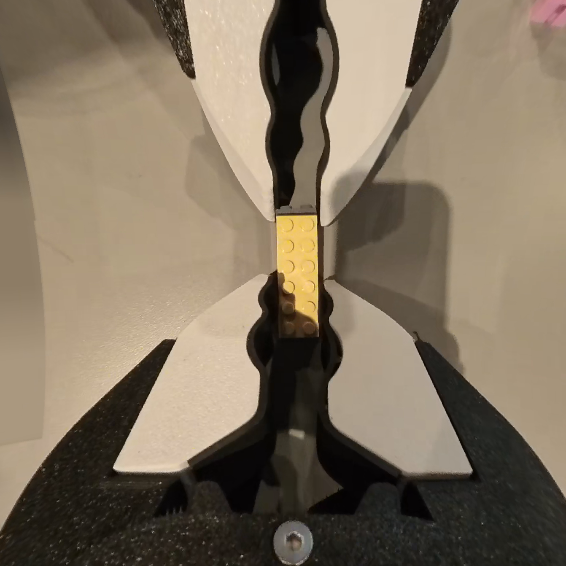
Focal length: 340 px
- d_depth(the yellow plate at pixel (297, 254), the spot at (231, 381)): 5.6 cm.
- the spot at (192, 286) compared to the spot at (199, 423), nearer: The spot at (199, 423).
- the spot at (330, 31) depth (from camera): 10.3 cm.
- lens-to-spot at (503, 464) distance: 6.0 cm.
- measured distance the spot at (199, 423) to the spot at (503, 464): 6.0 cm.
- distance from camera to the spot at (404, 171): 15.4 cm.
